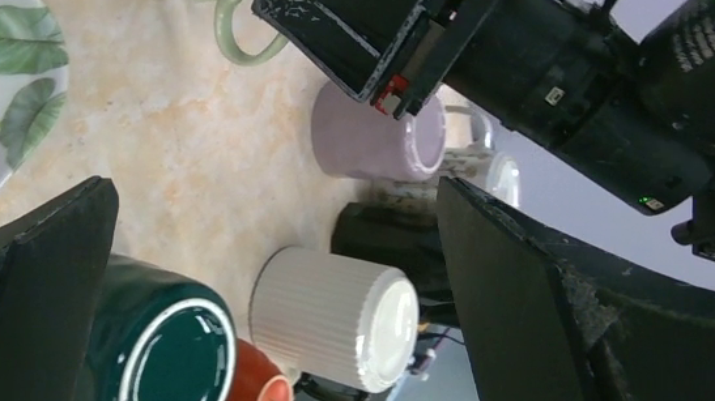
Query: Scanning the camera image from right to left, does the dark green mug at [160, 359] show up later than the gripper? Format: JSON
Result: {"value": "yes"}
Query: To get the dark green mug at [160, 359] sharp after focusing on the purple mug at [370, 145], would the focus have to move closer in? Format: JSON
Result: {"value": "yes"}
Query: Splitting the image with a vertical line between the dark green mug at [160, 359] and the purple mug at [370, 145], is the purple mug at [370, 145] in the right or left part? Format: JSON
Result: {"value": "right"}
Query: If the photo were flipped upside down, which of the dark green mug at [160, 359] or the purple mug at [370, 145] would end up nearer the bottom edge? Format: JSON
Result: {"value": "the purple mug"}
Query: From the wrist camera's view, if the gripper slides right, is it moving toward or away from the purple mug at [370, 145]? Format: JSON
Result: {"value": "toward"}
